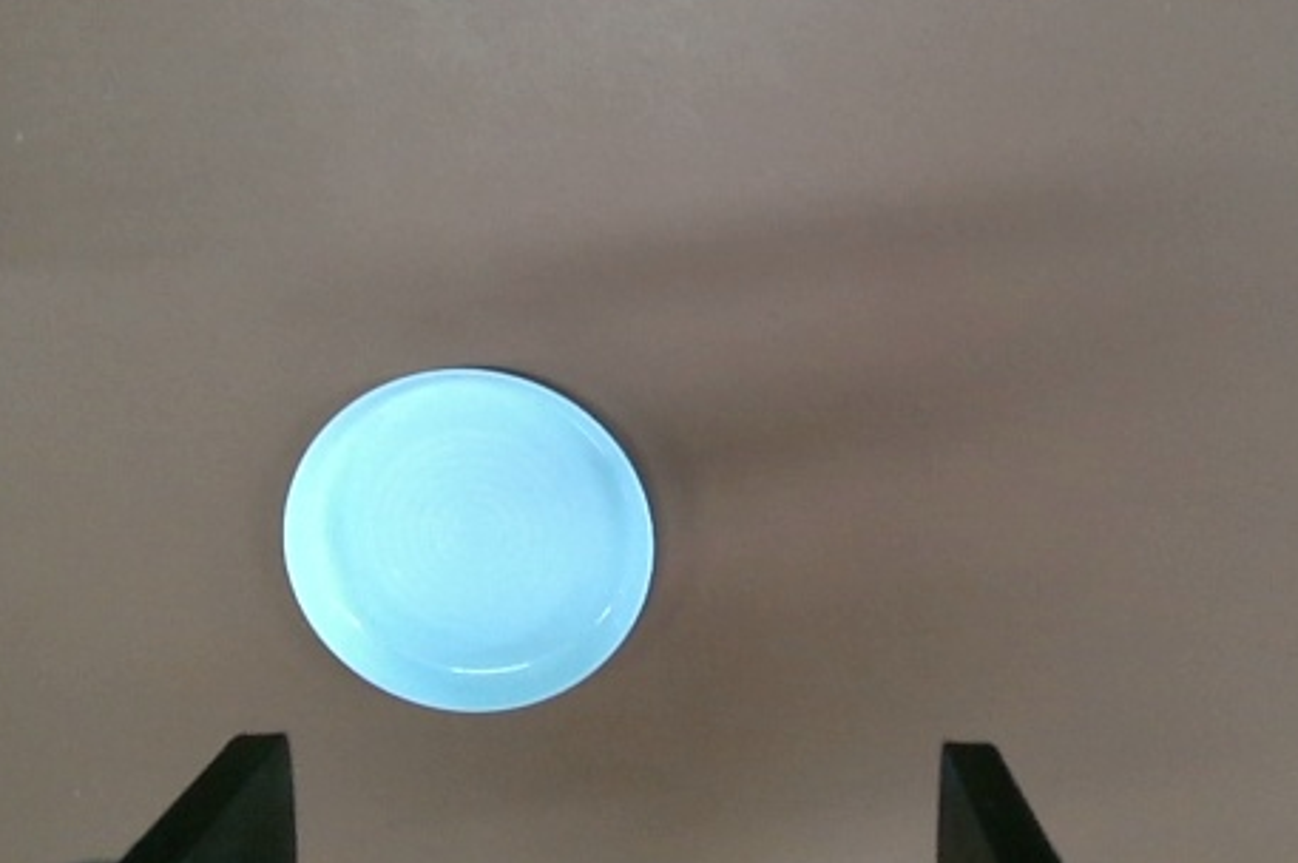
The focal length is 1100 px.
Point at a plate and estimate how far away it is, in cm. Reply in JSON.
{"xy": [472, 537], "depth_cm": 56.7}
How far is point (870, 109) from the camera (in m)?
0.523
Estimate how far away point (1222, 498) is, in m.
0.572
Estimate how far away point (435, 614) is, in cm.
57.6
